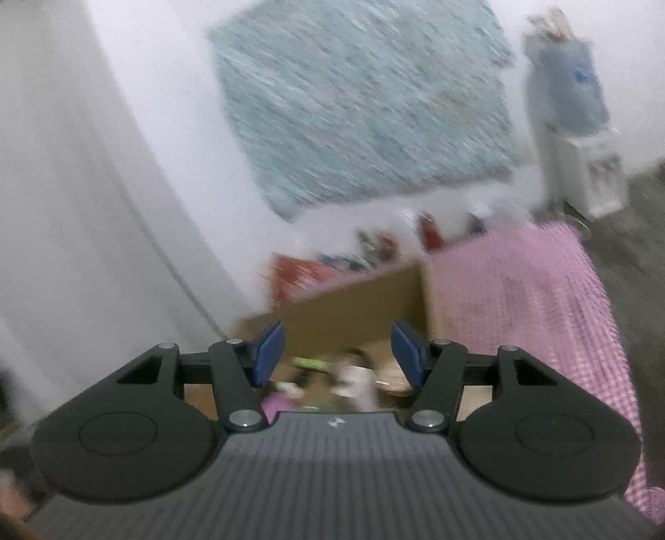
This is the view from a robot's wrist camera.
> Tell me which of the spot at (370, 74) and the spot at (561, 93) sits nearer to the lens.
the spot at (561, 93)
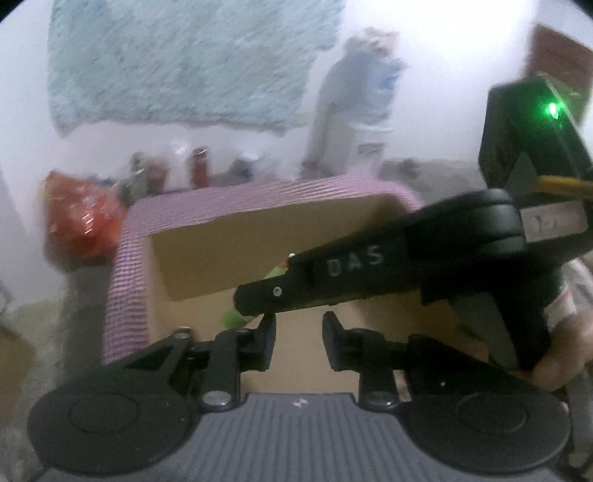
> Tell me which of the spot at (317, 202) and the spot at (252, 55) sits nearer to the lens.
the spot at (317, 202)
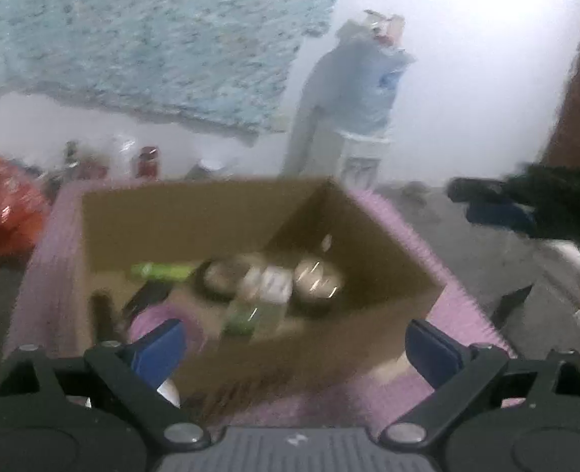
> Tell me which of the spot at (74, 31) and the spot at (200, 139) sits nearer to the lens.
the spot at (74, 31)
